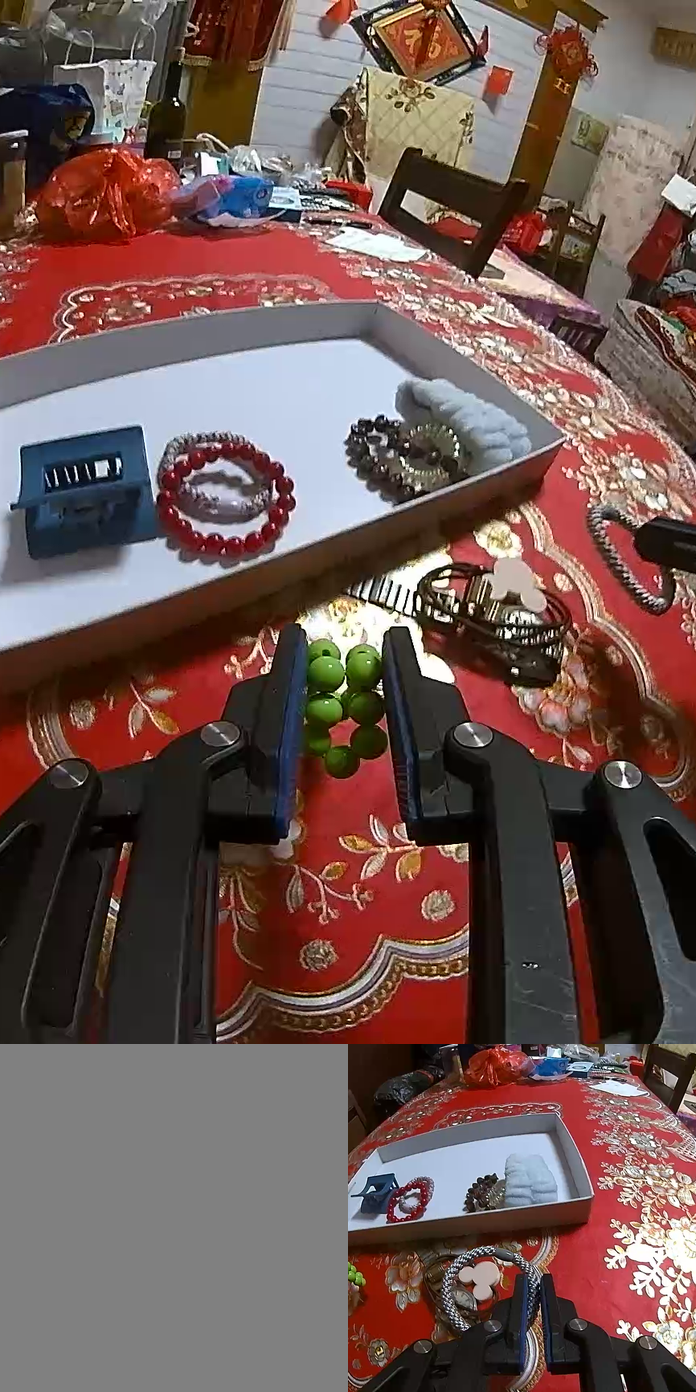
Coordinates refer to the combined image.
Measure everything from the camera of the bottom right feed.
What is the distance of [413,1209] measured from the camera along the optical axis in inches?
9.77

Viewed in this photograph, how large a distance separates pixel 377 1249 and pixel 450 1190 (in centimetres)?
11.9

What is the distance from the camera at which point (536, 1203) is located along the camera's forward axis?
7.56 inches

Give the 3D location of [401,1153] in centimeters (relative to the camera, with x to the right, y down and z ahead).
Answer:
(-22.3, -11.9, 36.2)

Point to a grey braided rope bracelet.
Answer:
(487,1257)

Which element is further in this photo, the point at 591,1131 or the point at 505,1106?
the point at 505,1106

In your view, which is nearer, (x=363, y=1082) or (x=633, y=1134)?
(x=633, y=1134)

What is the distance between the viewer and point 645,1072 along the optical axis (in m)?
0.70

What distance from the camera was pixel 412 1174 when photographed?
1.045ft

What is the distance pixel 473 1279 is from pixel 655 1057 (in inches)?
39.69

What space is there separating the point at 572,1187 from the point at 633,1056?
2.81m

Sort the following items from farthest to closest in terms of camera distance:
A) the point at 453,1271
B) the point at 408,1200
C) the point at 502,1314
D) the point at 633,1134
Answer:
the point at 633,1134, the point at 408,1200, the point at 453,1271, the point at 502,1314

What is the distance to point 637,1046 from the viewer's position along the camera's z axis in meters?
1.80

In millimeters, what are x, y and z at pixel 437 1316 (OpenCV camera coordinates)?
(-72, 82, 166)

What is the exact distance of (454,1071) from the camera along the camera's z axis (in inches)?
28.01

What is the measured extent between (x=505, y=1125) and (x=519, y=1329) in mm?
332

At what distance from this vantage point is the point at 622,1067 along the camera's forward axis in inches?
30.32

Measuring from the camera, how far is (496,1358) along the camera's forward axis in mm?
64
